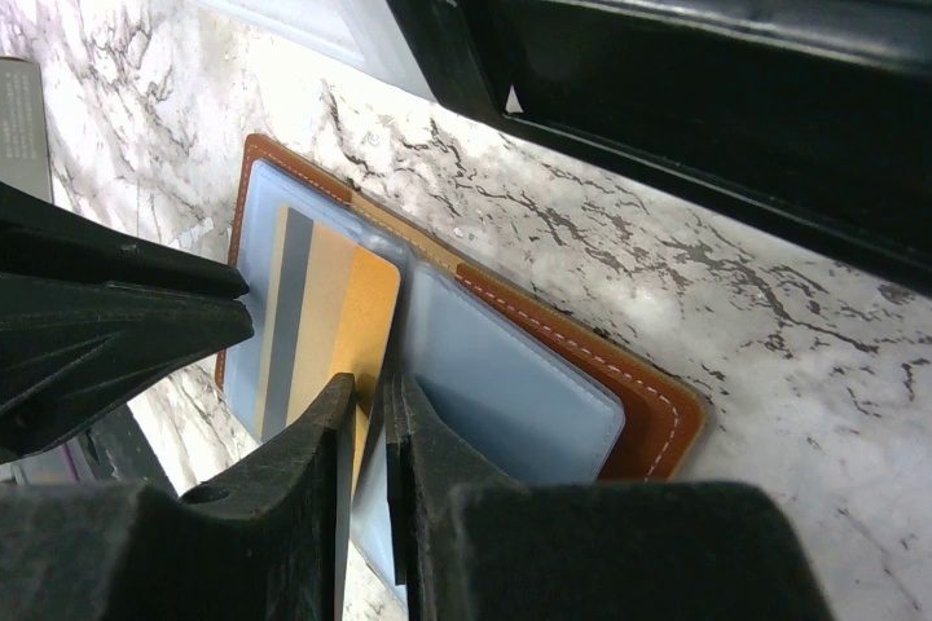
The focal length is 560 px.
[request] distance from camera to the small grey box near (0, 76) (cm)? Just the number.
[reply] 35.3
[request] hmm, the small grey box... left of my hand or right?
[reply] left
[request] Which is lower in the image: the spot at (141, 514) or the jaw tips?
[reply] the spot at (141, 514)
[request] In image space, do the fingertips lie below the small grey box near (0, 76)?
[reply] yes
